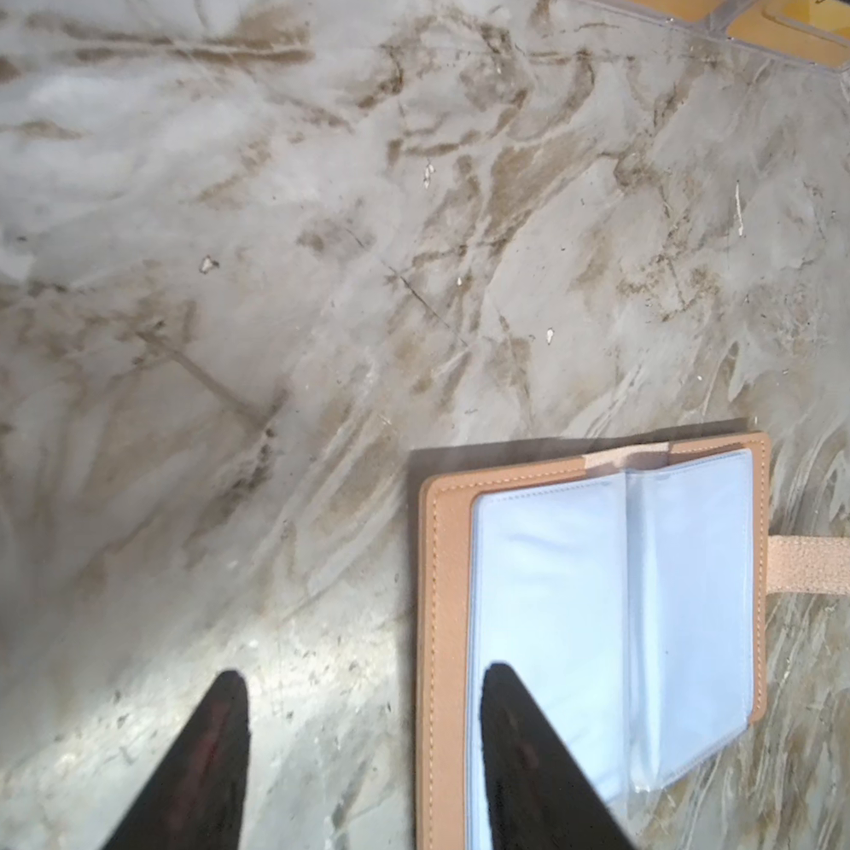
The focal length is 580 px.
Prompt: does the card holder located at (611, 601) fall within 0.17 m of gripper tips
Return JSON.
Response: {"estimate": true}

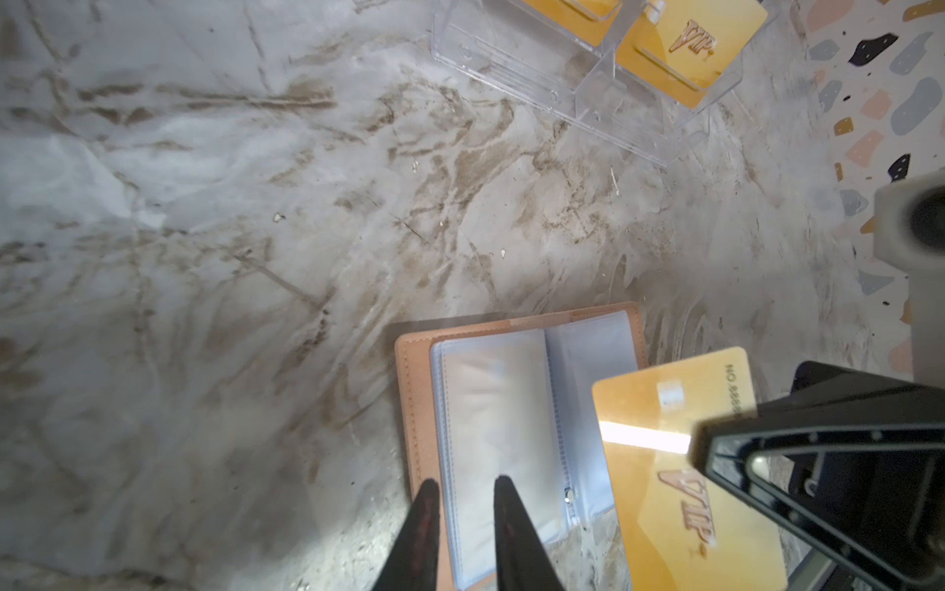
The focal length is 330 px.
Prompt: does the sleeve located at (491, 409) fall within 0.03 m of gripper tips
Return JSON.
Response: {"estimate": false}

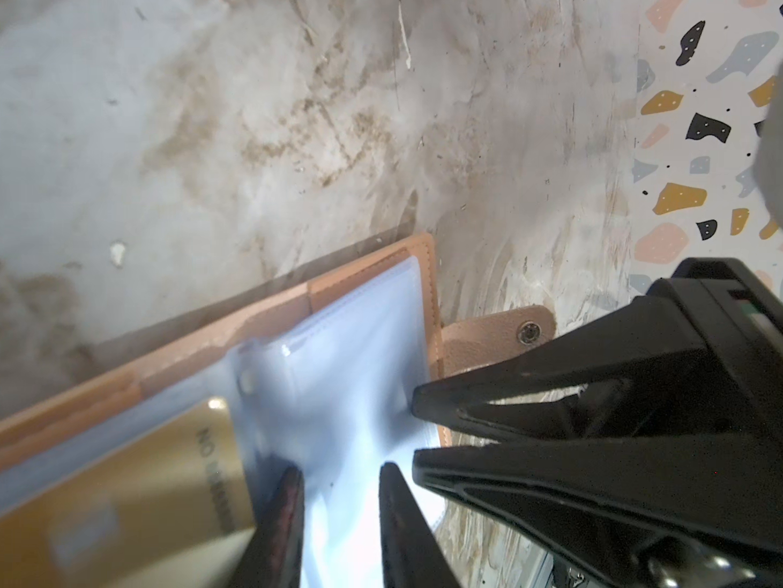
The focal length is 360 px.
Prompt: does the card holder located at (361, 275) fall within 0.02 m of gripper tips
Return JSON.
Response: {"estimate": false}

